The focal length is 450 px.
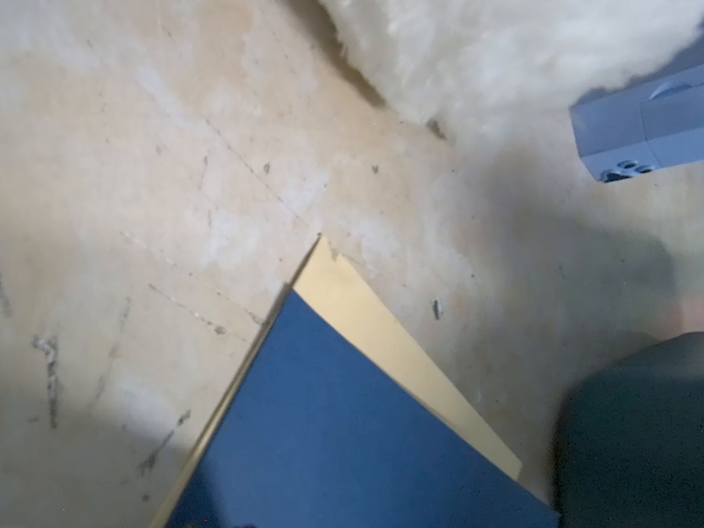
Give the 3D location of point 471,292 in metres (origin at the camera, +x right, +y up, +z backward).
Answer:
(0.040, -0.010, -0.183)

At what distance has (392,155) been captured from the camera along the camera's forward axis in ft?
0.505

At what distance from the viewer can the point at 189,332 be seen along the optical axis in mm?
94

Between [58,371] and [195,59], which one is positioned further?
[195,59]

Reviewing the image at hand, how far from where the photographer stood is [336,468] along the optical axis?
11.6cm

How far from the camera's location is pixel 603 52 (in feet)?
0.356

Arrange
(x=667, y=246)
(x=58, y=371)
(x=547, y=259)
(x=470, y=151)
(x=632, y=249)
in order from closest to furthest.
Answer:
1. (x=58, y=371)
2. (x=470, y=151)
3. (x=547, y=259)
4. (x=632, y=249)
5. (x=667, y=246)

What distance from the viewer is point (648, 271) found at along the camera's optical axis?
1.081ft

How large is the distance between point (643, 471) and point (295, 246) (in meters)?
0.158

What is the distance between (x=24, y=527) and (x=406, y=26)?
0.400ft

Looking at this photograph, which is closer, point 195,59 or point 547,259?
point 195,59

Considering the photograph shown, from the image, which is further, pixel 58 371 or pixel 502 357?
pixel 502 357

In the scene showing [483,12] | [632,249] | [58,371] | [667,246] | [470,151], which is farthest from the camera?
[667,246]

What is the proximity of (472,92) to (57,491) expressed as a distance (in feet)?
0.408

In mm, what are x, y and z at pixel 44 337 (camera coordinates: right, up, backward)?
(-56, -13, -71)

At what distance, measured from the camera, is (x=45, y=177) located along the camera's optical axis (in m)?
0.074

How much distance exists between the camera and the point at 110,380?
0.260 feet

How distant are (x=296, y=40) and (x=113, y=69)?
0.055 metres

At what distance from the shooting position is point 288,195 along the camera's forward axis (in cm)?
12.0

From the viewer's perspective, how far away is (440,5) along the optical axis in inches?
3.96

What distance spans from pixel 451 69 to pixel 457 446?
10.6 centimetres

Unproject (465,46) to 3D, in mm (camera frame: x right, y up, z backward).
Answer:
(21, 42, -108)

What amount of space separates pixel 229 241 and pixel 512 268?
13.6 cm
